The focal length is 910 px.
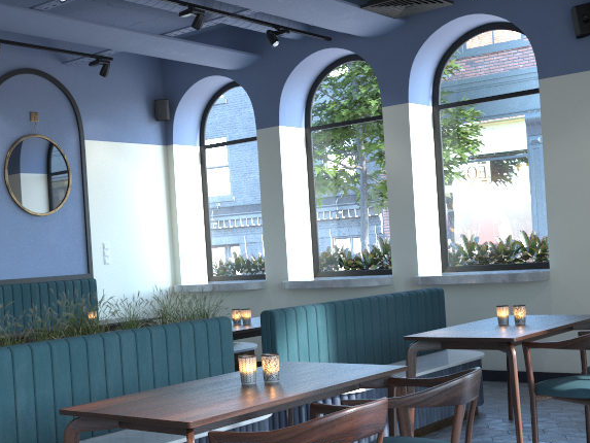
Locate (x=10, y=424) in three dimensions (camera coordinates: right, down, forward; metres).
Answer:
(-1.28, 0.92, 4.01)

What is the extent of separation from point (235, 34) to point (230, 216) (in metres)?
2.17

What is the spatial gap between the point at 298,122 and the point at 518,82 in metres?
2.49

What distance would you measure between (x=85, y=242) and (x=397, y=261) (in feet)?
11.2

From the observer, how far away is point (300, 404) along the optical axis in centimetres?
375

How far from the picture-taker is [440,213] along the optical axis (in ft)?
30.8

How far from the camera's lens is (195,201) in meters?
11.2

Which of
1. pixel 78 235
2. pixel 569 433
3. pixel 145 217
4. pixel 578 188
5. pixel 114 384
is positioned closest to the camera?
pixel 114 384

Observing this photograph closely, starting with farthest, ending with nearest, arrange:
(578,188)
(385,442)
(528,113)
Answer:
1. (528,113)
2. (578,188)
3. (385,442)

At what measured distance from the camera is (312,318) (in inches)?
233

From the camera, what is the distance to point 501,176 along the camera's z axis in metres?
9.01

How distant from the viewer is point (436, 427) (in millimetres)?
6367

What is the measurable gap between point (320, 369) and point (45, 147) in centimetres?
618

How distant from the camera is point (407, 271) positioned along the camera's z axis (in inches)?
357

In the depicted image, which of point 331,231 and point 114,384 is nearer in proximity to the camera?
point 114,384

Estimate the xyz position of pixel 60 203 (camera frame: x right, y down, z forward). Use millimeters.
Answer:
(-2508, -195, 9630)

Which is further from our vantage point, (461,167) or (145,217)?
(145,217)

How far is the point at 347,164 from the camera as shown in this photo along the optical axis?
33.0 feet

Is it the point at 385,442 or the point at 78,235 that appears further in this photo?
the point at 78,235

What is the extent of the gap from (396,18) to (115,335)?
5.21 m

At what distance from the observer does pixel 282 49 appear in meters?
9.95

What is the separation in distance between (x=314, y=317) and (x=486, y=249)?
3.63 m

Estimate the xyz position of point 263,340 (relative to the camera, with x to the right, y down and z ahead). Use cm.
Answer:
(-20, 74, 566)
